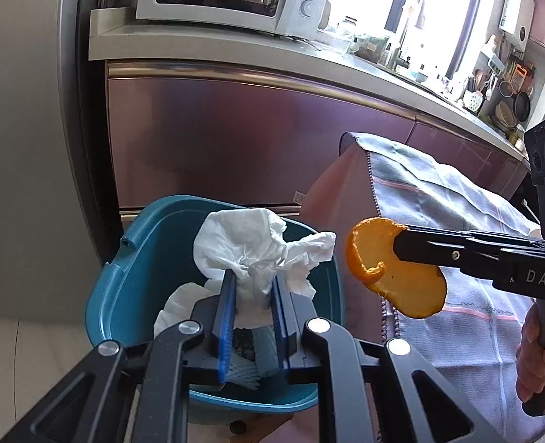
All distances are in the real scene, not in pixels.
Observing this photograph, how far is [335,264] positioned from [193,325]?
0.642ft

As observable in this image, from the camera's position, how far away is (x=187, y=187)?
1.785 ft

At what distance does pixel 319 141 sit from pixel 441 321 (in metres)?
0.473

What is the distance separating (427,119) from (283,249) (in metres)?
0.733

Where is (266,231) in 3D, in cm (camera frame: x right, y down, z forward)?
(-0.3, 0.5, 12.5)

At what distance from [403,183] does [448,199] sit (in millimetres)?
95

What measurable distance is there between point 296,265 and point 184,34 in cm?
41.0

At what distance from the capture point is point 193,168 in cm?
51.5

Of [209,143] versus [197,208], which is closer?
[197,208]

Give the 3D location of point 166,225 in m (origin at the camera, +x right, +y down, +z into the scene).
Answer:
(-0.109, 0.004, 0.258)

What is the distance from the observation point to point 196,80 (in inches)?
15.06

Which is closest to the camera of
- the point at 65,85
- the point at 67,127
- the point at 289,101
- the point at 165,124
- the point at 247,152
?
the point at 65,85

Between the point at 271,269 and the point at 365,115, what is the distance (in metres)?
0.546

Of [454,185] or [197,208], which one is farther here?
[454,185]

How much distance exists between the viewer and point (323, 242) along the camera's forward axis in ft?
0.448

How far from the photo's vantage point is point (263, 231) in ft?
0.409

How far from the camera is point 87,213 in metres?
0.411

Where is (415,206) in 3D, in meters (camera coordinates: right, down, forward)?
(0.161, -0.015, 0.266)

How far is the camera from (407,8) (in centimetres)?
72.8

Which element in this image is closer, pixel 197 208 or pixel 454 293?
pixel 454 293

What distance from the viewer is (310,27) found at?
1.806ft

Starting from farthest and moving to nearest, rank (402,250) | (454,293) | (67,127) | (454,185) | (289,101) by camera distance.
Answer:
(289,101) → (454,185) → (67,127) → (454,293) → (402,250)

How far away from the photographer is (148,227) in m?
0.232
